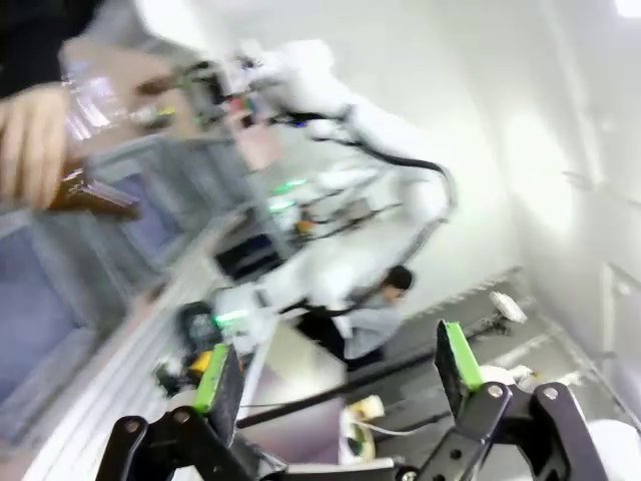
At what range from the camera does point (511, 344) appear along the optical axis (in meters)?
3.26

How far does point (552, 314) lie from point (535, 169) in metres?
1.62

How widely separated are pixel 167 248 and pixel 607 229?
2670mm

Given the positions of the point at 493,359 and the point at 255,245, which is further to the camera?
the point at 493,359

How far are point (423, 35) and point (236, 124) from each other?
2.30 m

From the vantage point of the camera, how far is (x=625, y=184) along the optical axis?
5.371 ft

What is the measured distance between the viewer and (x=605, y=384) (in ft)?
7.54

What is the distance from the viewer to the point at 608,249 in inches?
80.26

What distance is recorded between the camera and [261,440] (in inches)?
31.85

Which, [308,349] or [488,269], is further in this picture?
[488,269]

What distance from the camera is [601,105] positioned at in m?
1.58

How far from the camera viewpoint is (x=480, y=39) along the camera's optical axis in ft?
8.51

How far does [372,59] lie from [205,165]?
2787mm

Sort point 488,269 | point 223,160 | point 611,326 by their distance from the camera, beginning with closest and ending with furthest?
point 223,160
point 611,326
point 488,269

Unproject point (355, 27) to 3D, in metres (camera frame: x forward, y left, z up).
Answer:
(3.035, -0.330, 2.094)

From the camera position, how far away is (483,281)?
13.651 feet

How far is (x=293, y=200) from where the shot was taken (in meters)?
2.16

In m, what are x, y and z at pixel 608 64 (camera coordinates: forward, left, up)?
(1.352, -1.587, 1.001)

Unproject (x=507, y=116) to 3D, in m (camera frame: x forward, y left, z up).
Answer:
(2.858, -1.698, 1.178)

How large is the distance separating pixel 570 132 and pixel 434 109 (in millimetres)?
1572

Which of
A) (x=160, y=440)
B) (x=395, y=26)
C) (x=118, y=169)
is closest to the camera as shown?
(x=160, y=440)

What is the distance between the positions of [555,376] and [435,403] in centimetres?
118.2

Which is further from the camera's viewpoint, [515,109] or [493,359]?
[493,359]
